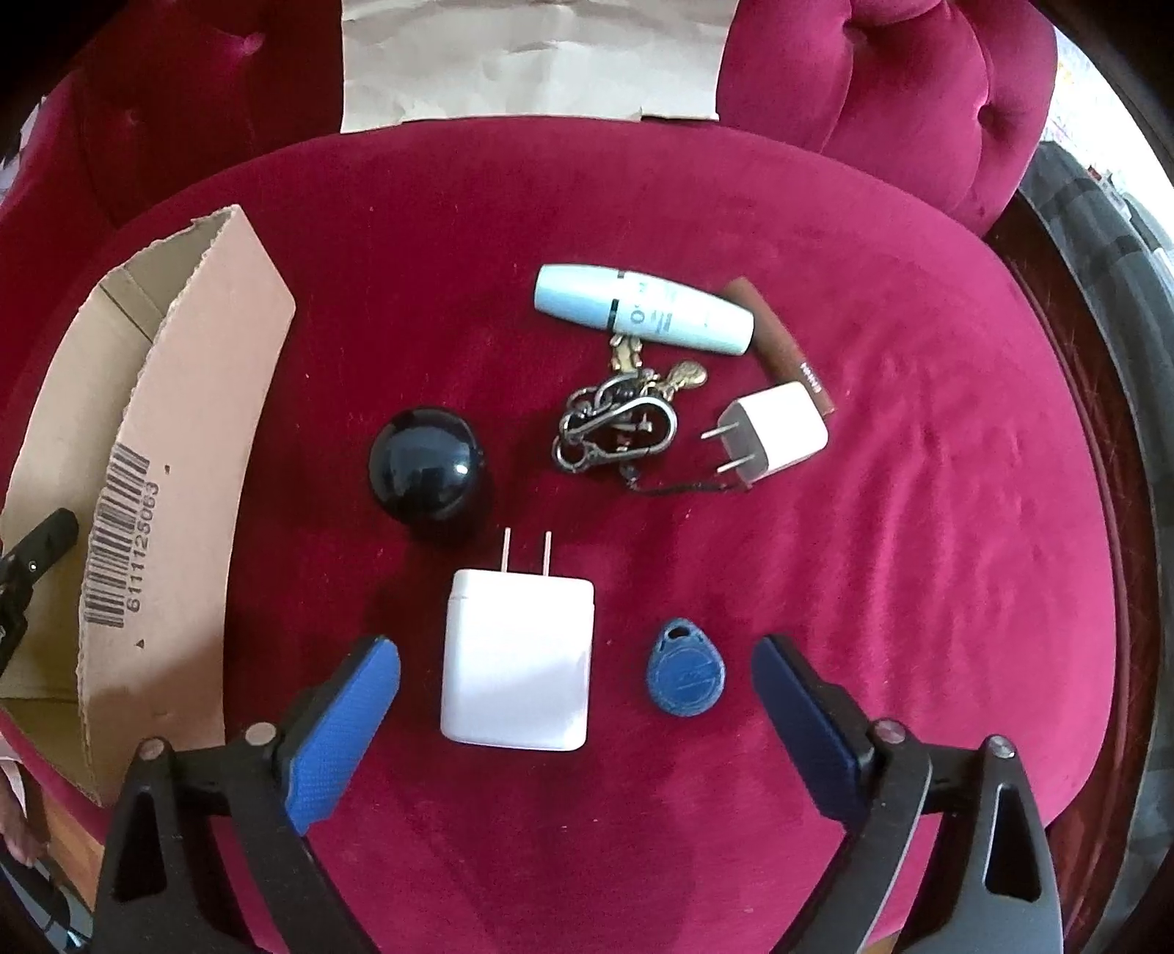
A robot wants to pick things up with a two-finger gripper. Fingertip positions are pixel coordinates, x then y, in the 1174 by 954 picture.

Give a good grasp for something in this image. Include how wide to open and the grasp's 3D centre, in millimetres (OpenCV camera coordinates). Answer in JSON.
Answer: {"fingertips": [[726, 389], [778, 507]], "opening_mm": 51, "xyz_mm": [66, -24, 163]}

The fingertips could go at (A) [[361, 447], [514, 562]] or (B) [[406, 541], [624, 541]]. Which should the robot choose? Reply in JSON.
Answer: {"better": "A", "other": "finger_hits_object"}

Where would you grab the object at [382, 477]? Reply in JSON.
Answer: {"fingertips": [[373, 540], [508, 437]]}

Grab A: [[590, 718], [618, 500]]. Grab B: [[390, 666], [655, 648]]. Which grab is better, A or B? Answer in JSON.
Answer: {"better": "B", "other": "finger_hits_object"}

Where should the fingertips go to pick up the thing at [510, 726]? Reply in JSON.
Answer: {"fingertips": [[422, 652], [620, 663]]}

